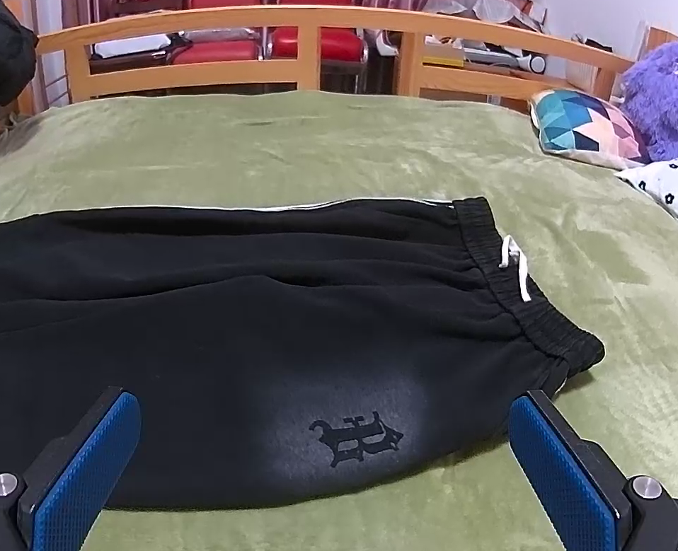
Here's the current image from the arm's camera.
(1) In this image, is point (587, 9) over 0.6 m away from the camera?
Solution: yes
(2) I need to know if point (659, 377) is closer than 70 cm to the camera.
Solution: yes
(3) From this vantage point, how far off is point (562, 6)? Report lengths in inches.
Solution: 62.6
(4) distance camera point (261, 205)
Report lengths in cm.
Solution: 63.9
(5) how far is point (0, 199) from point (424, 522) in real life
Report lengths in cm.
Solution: 85.5
